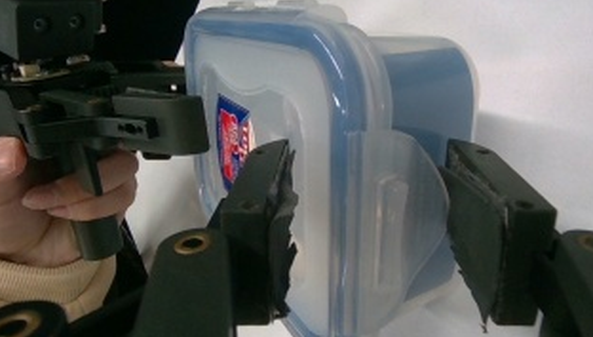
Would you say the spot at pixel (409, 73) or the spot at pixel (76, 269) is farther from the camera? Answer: The spot at pixel (76, 269).
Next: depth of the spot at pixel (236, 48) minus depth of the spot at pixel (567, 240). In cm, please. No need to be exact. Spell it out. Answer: Seven centimetres.
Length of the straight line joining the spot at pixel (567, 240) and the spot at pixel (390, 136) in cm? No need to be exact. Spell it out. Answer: Four centimetres.
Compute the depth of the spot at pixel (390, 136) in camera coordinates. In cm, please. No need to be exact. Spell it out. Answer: Eight centimetres.
